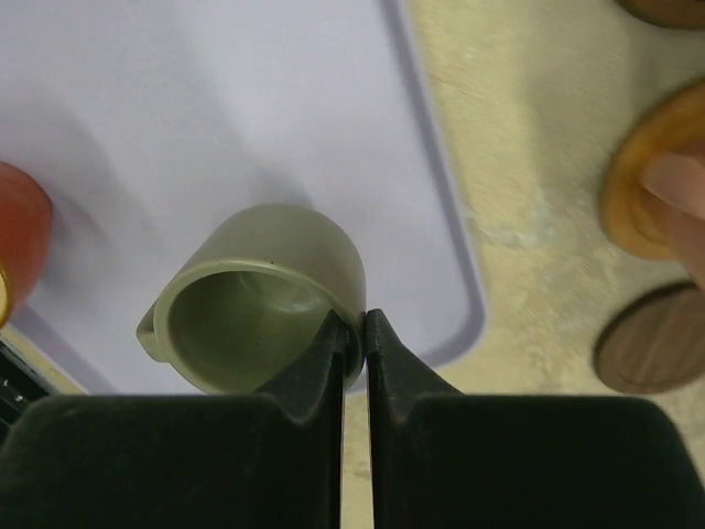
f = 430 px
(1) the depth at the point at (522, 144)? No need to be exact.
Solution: 7 inches.
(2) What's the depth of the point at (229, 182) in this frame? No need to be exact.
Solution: That's 7 inches.
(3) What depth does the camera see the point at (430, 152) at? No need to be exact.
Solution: Somewhere near 7 inches.
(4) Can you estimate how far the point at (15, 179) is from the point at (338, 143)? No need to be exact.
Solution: It's about 5 inches.
